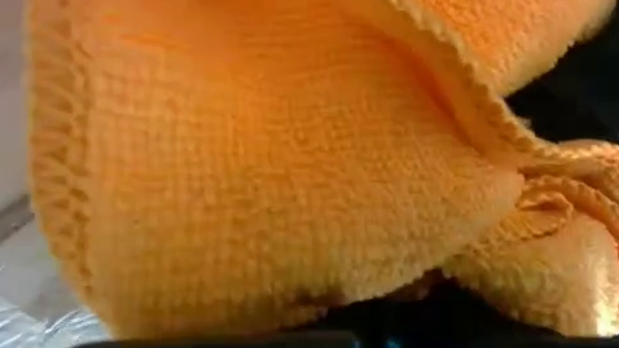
Operator: dist the surface at x=312, y=342 to the surface at x=3, y=12?
Robot: approx. 6.2 centimetres
Operator: Measure the surface at x=69, y=330 to the surface at x=315, y=236, straight line.
Robot: approx. 5.5 centimetres
Operator: What distance separates the surface at x=3, y=12 from the camera?
Robot: approx. 6.2 centimetres
Operator: From where the camera stands, is the surface at x=284, y=258 or the surface at x=312, y=342 closer?
Robot: the surface at x=312, y=342
Operator: Can you tell how far the surface at x=193, y=264 is from the camera?
Robot: approx. 6.2 centimetres
